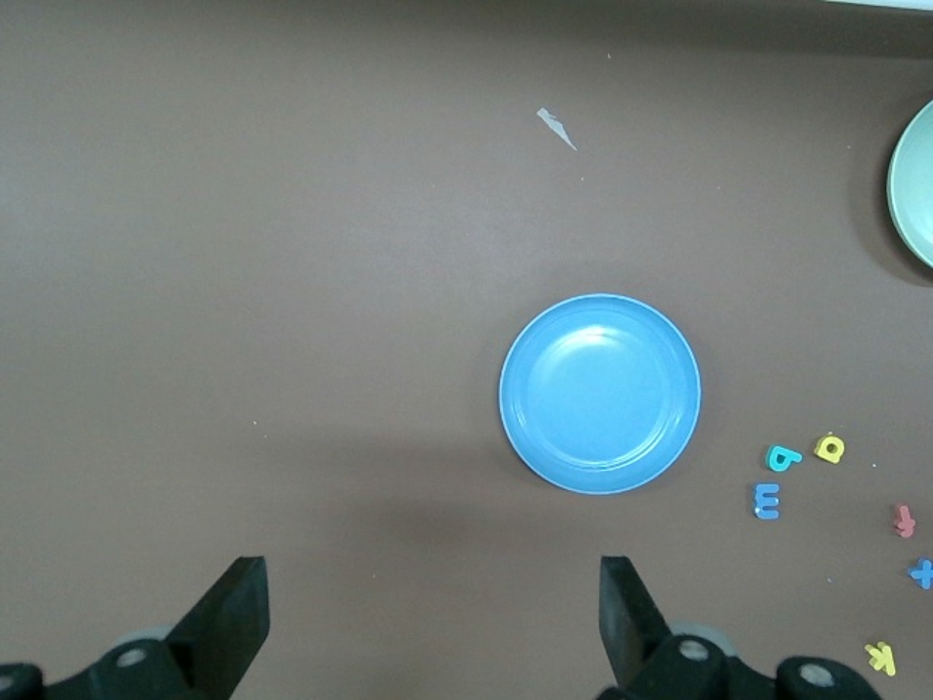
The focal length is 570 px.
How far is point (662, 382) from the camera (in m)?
0.561
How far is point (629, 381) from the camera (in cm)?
56.3
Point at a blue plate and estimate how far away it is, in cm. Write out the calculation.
Location: (601, 375)
Endpoints: (500, 394), (700, 394)
Span in pixels = 700 − 500 = 200 px
Actual span ≈ 19.5 cm
Depth = focal length × actual span / span in pixels = 570 × 19.5 / 200 = 55.6 cm
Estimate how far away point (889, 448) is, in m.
0.577
